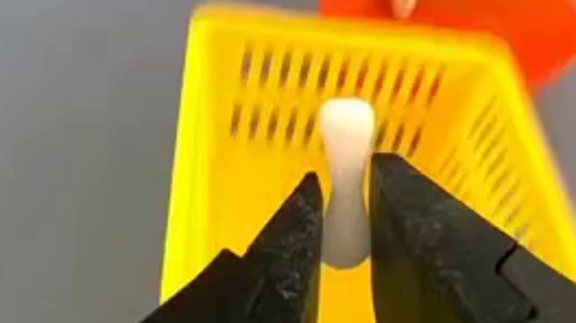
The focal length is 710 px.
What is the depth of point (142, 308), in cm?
22.1
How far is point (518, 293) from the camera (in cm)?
6.4
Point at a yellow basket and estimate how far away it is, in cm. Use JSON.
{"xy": [269, 84], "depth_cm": 25.6}
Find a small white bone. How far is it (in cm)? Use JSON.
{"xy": [350, 160], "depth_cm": 10.0}
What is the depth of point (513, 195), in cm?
22.3
